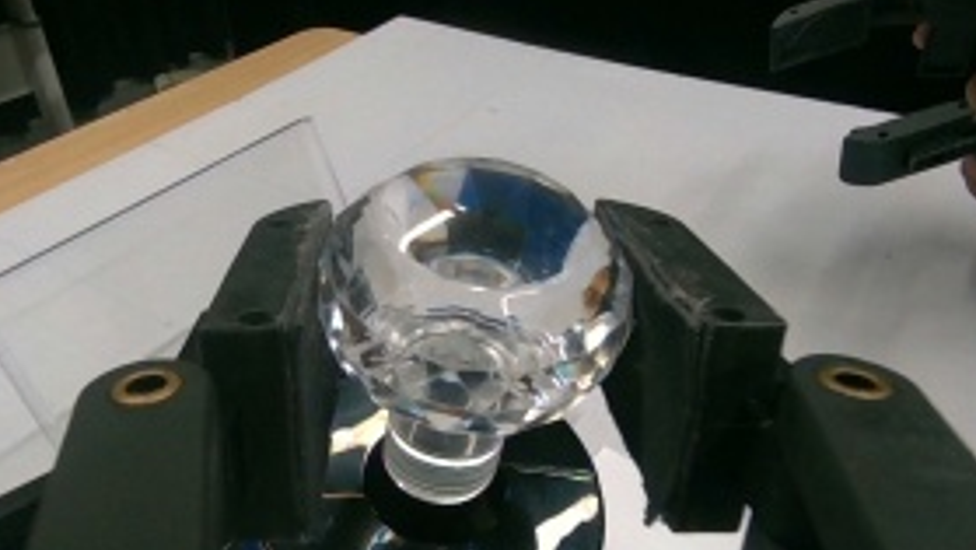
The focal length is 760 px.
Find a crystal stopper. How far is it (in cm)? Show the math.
Location: (470, 267)
Endpoints: (360, 201), (556, 416)
Size in pixels = √((556 - 360)² + (416 - 201)²) = 291 px
Real size ≈ 3.6 cm
Distance = focal length · real size / size in pixels = 760 · 3.6 / 291 = 9.4 cm
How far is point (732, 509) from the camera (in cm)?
8.9
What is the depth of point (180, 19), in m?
2.052
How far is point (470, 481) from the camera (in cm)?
10.4
